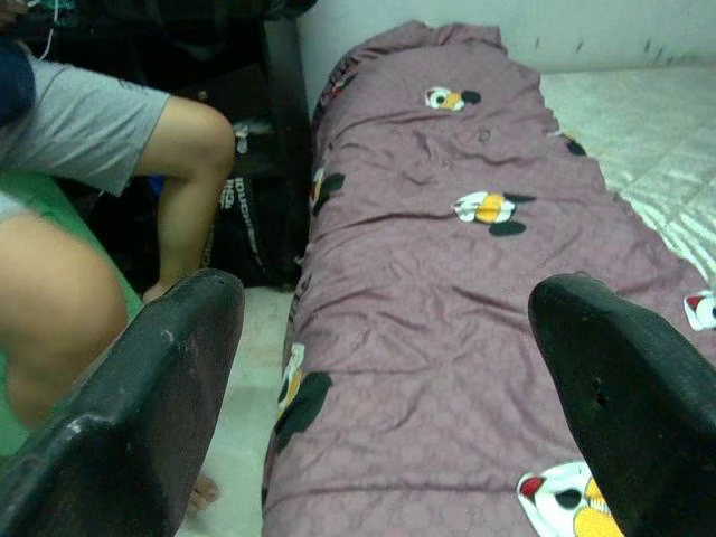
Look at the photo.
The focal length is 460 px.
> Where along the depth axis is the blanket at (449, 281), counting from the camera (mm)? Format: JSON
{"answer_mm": 586}
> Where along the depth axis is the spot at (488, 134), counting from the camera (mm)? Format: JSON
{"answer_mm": 906}
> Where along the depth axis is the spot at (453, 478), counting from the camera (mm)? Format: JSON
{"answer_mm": 386}
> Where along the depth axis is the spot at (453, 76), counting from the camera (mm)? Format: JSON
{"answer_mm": 1122}
